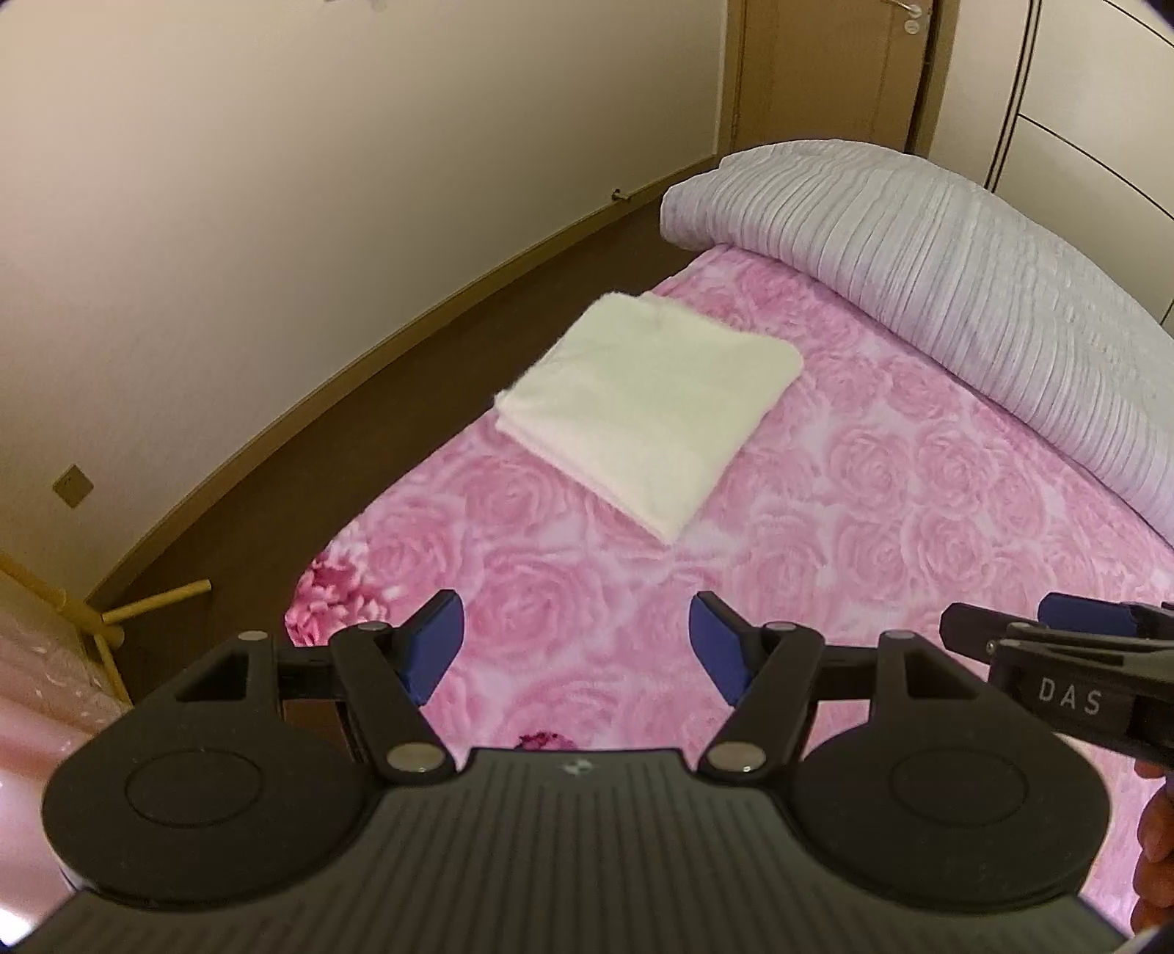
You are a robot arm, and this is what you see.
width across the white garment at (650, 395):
24.1 centimetres
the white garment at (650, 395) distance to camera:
59.6 centimetres
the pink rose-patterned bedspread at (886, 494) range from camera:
56.8 centimetres
